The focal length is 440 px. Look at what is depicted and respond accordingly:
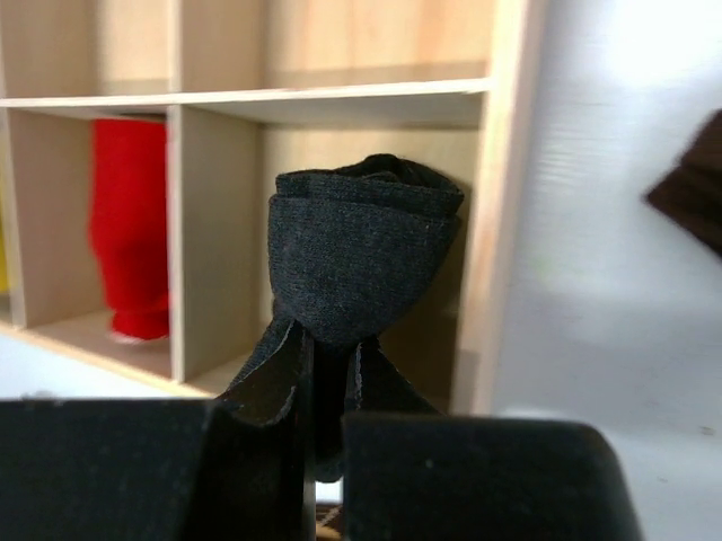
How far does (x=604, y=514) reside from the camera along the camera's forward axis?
29 mm

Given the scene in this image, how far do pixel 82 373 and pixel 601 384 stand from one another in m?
0.295

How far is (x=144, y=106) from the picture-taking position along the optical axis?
6.48 inches

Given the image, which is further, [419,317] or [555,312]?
[419,317]

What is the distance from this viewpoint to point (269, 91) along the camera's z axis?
13.7 cm

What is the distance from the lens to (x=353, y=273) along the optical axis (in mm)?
114

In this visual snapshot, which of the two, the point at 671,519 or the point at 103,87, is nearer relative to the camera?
the point at 671,519

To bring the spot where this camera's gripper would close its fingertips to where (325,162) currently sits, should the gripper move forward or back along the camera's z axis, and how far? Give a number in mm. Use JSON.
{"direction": "forward", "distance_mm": 33}

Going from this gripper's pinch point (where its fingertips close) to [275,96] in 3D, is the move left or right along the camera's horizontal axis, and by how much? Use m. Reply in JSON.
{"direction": "left", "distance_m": 0.020}

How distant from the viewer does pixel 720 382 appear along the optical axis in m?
0.138

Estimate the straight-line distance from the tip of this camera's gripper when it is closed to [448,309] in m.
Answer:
0.046

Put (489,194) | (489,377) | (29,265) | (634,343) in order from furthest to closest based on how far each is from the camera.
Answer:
(29,265) > (489,377) > (634,343) > (489,194)

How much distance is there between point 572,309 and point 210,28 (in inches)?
6.55

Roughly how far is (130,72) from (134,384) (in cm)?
17.4

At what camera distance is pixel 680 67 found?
12.9cm

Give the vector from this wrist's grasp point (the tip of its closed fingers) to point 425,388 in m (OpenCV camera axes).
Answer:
(0.033, 0.029, 0.031)

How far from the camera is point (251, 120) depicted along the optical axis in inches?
7.23

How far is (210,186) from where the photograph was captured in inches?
6.87

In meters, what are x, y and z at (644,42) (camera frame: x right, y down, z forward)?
(0.086, -0.070, 0.132)

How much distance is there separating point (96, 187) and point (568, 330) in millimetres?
197

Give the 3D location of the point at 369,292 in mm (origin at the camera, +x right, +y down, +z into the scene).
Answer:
(3, 5, 115)

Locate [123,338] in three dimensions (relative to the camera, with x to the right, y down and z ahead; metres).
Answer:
(-0.112, 0.031, 0.208)

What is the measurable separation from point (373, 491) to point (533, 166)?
0.144 metres

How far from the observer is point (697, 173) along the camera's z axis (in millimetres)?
121

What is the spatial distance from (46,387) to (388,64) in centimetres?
30.9

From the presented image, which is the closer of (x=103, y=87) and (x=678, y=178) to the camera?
(x=678, y=178)

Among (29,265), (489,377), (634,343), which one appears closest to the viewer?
(634,343)
